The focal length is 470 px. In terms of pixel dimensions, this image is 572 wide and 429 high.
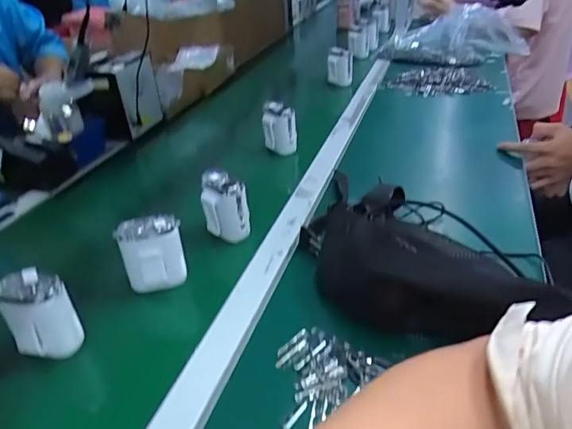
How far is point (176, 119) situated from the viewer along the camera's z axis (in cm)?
113.5

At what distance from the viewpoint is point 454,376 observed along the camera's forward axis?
31.6 cm

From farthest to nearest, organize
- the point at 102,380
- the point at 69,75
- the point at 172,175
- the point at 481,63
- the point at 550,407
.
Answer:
the point at 481,63 > the point at 172,175 > the point at 69,75 > the point at 102,380 > the point at 550,407

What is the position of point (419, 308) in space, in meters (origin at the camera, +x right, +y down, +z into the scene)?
(0.131, 0.092, 0.462)

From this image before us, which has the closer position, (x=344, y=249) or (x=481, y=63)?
(x=344, y=249)

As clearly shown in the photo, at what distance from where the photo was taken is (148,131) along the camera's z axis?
1.019 m

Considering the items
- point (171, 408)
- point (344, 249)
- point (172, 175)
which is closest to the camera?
point (171, 408)

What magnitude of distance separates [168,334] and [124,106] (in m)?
0.512

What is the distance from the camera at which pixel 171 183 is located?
1058 millimetres

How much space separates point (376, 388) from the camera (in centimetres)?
30.7

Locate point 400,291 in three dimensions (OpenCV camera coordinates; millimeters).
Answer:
(111, 76, 460)

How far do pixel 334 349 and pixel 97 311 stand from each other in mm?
284

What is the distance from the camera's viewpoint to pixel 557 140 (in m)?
0.780

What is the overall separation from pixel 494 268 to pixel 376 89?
0.759 m

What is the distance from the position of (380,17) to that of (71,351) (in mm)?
1527

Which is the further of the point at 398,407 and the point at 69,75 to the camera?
the point at 69,75

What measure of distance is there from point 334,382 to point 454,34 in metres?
1.151

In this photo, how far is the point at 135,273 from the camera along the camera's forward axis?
1.785ft

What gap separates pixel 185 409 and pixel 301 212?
336mm

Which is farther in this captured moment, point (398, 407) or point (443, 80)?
point (443, 80)

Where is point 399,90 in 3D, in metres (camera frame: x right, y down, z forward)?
(0.271, -0.296, 1.127)

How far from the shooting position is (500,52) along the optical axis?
130.6 cm

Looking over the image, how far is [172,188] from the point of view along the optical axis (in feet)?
3.445
